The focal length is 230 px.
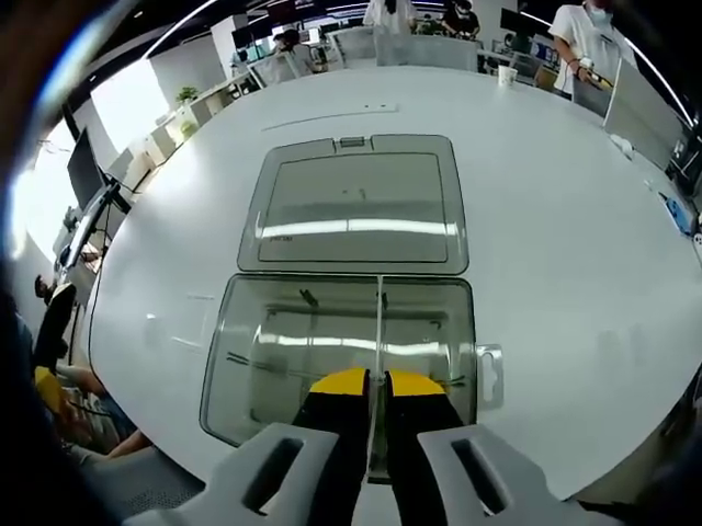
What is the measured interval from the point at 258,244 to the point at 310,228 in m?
0.05

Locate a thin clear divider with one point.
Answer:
(384, 317)

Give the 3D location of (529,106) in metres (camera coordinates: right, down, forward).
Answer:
(0.453, -0.455, 0.411)

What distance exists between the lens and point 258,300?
170 mm

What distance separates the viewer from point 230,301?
140 mm

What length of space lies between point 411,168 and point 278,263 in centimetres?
12.5

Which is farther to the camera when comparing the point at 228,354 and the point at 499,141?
the point at 499,141

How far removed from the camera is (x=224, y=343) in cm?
13.1

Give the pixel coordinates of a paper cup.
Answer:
(506, 75)

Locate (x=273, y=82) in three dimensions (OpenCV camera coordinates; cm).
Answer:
(-80.0, -156.4, 135.7)

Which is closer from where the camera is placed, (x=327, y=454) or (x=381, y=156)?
(x=327, y=454)

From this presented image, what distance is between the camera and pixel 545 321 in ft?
0.49

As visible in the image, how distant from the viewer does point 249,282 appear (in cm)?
15.2

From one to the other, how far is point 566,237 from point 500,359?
191 millimetres

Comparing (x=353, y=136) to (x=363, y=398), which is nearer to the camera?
(x=363, y=398)

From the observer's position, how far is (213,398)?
108 mm

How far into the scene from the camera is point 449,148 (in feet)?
0.53

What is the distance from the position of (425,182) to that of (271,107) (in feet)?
2.03

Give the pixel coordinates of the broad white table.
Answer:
(572, 241)

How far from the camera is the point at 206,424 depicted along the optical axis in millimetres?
93

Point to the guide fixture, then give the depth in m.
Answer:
[236,362], 0.142 m
